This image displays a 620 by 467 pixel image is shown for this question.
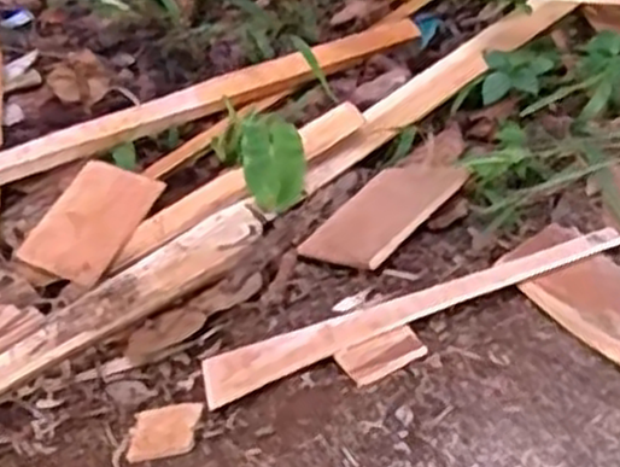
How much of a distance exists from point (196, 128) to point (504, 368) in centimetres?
57.0

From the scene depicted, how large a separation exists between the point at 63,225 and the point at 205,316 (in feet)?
0.793

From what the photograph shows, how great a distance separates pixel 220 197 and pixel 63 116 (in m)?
0.290

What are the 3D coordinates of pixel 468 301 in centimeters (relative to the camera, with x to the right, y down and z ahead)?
(14.4, 6.1, 85.1)

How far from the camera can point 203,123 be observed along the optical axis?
3.967ft

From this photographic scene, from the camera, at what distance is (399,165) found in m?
1.072

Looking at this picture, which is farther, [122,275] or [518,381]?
[122,275]

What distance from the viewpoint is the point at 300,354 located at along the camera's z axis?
822 mm

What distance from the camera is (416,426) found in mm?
755

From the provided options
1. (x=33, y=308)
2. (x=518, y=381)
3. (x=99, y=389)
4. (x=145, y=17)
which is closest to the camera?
(x=518, y=381)

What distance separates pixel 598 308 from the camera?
2.658ft

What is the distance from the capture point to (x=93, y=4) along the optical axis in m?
1.337

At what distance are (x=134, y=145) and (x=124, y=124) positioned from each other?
0.028 meters

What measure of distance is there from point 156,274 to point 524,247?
0.386 meters

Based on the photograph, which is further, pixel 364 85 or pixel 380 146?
pixel 364 85

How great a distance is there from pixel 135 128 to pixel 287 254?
12.64 inches

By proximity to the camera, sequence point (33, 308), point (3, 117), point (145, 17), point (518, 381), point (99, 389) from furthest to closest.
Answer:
1. point (145, 17)
2. point (3, 117)
3. point (33, 308)
4. point (99, 389)
5. point (518, 381)

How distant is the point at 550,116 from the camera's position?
106.2cm

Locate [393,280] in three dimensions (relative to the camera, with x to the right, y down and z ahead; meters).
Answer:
(0.081, 0.045, 0.905)

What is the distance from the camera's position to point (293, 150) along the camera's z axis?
3.448 ft

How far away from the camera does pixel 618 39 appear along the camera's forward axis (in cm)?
101.8

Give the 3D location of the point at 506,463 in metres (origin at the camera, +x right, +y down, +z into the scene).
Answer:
(0.153, 0.180, 0.727)

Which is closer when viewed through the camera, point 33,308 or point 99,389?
point 99,389
